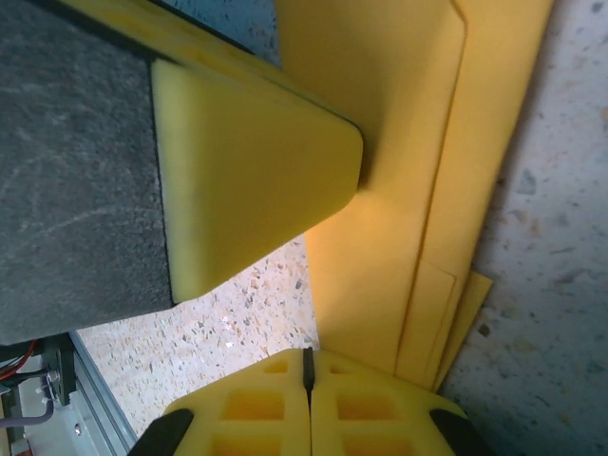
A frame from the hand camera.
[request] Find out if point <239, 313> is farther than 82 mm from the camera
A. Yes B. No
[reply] A.
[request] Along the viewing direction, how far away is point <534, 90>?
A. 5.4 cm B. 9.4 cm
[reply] A.
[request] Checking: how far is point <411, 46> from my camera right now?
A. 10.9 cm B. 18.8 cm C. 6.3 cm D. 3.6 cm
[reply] C.
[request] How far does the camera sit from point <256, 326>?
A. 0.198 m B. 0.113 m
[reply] B.
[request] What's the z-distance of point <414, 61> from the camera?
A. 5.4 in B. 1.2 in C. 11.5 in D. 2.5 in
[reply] D.
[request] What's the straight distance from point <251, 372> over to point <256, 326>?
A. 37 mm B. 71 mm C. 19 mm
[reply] A.
